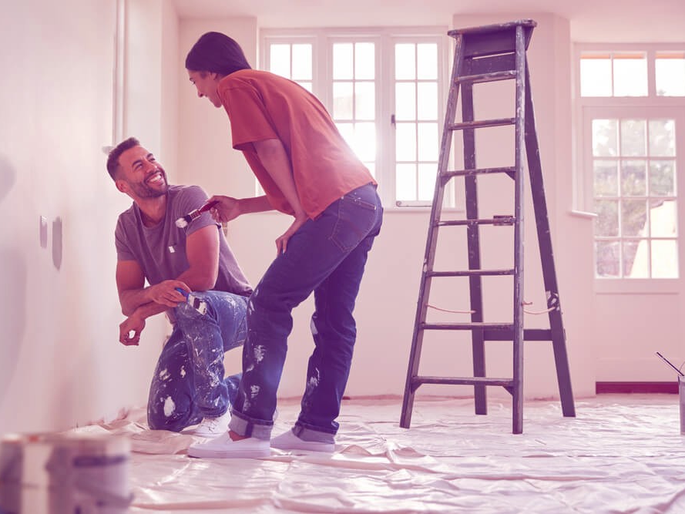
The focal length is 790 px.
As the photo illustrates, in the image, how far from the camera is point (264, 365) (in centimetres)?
216

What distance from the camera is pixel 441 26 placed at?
5.35 metres

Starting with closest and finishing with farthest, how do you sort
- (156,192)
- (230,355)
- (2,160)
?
(2,160) < (156,192) < (230,355)

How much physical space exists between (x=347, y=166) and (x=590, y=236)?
137 inches

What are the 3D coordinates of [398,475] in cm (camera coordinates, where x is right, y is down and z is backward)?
(14, 55, -199)

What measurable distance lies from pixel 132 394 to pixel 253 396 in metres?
1.78

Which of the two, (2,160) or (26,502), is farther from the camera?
(2,160)

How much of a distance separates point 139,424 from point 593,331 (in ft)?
10.6

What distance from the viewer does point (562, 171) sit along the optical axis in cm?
519

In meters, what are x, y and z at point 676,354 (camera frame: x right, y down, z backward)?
(2.36, 0.69, -5.61)

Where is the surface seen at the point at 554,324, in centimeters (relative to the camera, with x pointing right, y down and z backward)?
(94, 30, -351)

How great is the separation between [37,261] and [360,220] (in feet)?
3.44

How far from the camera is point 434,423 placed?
326cm

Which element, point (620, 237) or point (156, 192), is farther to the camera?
point (620, 237)

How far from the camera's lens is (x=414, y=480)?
1920 mm

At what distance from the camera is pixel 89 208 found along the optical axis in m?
3.06

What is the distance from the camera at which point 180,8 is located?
5.03 meters

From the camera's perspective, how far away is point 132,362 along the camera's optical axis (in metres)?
3.79

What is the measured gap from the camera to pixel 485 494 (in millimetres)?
1787

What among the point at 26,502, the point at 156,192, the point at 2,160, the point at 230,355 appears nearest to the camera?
the point at 26,502

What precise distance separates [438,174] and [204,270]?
1.14m

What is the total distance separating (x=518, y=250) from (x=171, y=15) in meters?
2.94

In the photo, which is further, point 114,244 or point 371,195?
point 114,244
